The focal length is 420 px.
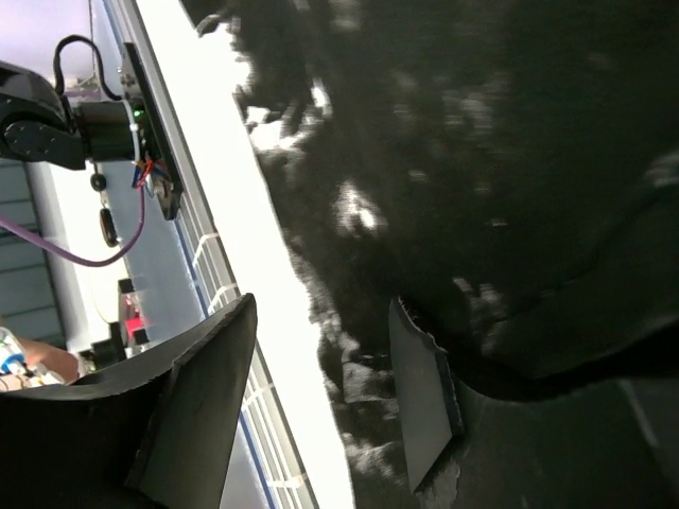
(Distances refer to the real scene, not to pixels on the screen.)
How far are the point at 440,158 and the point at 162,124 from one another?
395 millimetres

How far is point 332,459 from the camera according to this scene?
9.62 inches

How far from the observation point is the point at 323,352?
196mm

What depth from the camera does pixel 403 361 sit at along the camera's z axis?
12.1cm

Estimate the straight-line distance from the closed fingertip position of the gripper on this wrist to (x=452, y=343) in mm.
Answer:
53

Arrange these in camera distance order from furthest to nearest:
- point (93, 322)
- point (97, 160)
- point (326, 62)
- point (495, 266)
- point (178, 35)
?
point (93, 322) → point (97, 160) → point (178, 35) → point (326, 62) → point (495, 266)

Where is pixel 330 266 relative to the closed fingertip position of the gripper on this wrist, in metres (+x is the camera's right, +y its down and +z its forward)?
(0.002, -0.014, 0.027)

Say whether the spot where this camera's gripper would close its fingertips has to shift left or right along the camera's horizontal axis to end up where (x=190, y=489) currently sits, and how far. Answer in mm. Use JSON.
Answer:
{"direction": "left", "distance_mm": 25}

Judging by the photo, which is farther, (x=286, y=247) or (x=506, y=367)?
(x=286, y=247)

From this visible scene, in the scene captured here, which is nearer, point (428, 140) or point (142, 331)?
point (428, 140)

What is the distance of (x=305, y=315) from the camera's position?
236 mm

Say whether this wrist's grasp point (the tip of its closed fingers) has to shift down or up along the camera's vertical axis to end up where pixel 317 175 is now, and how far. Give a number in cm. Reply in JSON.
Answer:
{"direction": "up", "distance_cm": 5.2}

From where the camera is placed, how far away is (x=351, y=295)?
6.54 inches

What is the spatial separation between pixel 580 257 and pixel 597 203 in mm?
11

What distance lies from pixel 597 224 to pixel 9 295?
8.183ft

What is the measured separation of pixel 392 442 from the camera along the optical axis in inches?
6.47

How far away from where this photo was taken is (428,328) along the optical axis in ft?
0.383

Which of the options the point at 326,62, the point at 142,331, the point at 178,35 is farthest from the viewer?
the point at 142,331

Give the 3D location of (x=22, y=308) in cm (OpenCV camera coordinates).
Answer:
(-151.0, 22.5, 195.5)

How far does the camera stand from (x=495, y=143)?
9.0cm

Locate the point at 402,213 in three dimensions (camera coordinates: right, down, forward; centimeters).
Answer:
(1.9, -1.4, 12.6)

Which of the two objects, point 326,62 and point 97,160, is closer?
point 326,62

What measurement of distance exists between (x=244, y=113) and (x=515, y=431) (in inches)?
7.83

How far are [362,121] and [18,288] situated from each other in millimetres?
2419

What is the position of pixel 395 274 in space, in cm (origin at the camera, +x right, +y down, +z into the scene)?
(1.8, 0.4, 13.8)

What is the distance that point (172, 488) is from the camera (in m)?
0.077

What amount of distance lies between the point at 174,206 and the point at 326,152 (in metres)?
0.315
